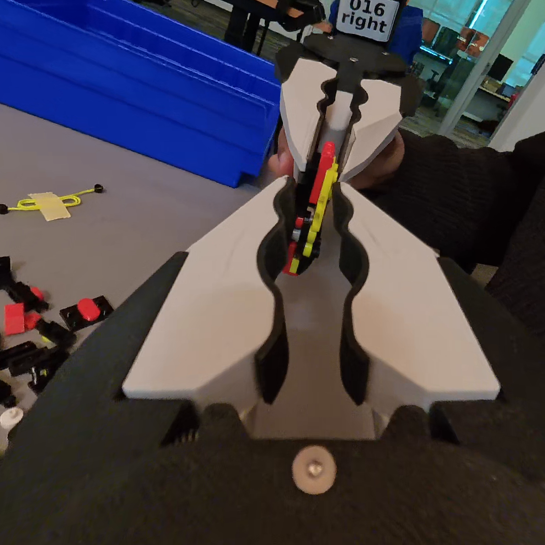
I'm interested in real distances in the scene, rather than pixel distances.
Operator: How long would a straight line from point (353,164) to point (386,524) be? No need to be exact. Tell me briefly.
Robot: The estimated distance from point (386,524) to point (353,164) is 13 cm.
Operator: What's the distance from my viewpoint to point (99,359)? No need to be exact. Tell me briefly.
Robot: The distance between the lens and point (99,359) is 8 cm.
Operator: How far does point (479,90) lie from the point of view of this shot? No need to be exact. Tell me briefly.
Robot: The camera sees point (479,90) at a depth of 413 cm.
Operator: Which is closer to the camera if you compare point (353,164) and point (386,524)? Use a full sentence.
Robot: Of point (353,164) and point (386,524), the one in front from the camera's view is point (386,524).
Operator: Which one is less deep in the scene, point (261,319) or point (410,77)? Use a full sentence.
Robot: Comparing point (261,319) and point (410,77), the smaller distance from the camera belongs to point (261,319).
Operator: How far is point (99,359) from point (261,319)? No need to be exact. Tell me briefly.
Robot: From point (99,359) to point (261,319) it is 3 cm.
